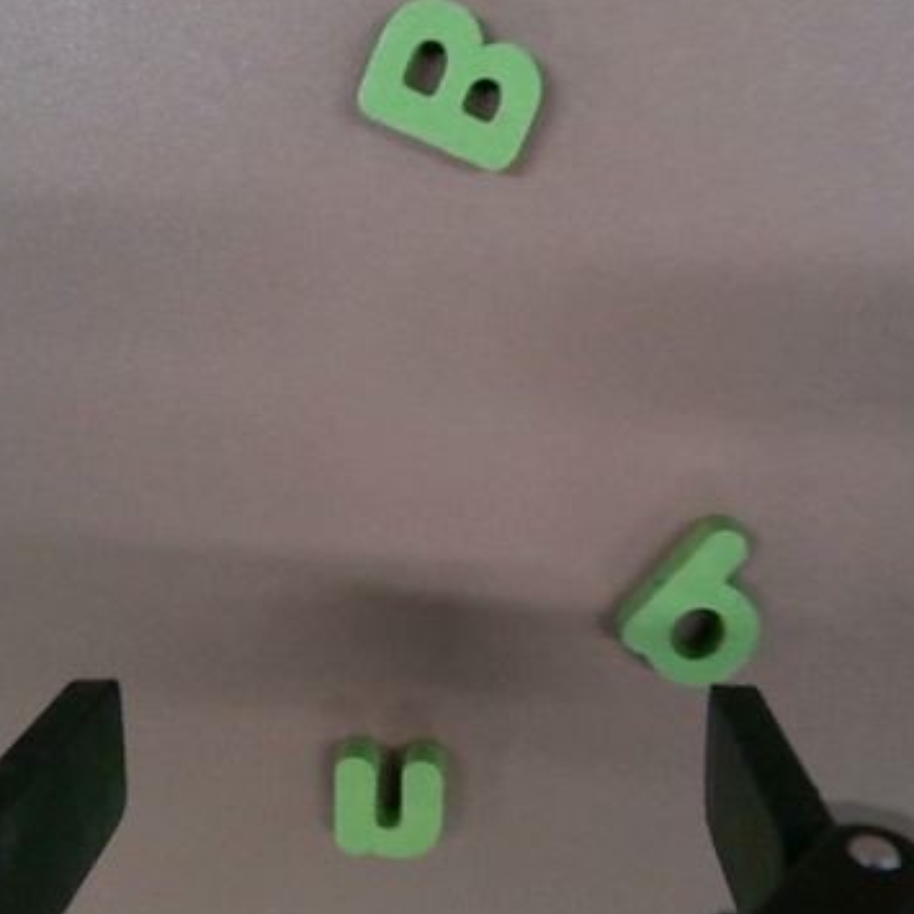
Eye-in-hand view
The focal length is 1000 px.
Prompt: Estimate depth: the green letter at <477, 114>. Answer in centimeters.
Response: roughly 18.8 centimetres

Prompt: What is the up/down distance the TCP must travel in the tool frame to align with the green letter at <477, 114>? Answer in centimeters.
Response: up: 10.7 centimetres

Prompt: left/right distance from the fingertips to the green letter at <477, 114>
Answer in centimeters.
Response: right: 1.0 centimetres

